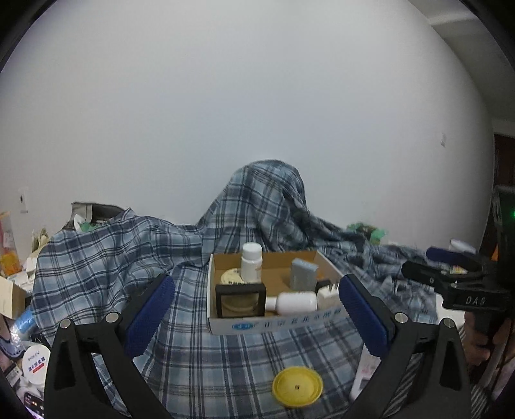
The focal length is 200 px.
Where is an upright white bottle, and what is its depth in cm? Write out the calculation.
Location: (252, 265)
Opposite edges: (241, 262), (262, 263)
Apparent span = √((262 - 241)² + (263 - 262)²) = 21 px
Real span ≈ 3.2 cm
Distance from the camera = focal length · real span / apparent span = 200 · 3.2 / 21 = 30.5 cm
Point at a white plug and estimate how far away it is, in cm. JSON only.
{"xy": [327, 296], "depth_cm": 27.4}
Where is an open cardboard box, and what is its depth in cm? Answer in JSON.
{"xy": [274, 324], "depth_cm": 25.1}
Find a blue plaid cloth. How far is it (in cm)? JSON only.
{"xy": [96, 258], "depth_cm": 27.0}
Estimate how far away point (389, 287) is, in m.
0.315
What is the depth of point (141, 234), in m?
0.360
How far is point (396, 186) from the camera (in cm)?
70.9
